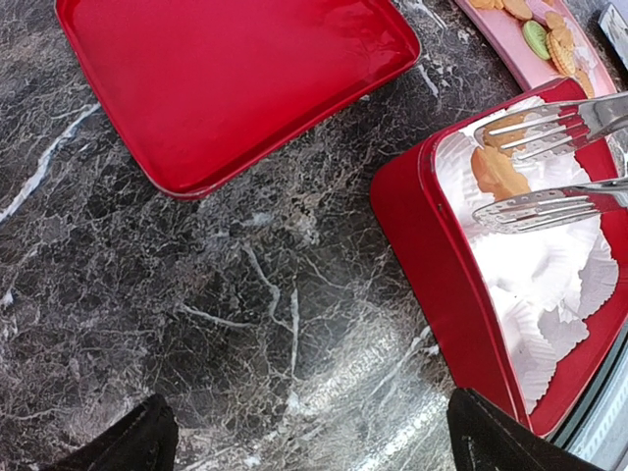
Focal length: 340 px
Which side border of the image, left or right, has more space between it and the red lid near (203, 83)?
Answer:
right
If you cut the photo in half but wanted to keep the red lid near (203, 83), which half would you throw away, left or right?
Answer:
right
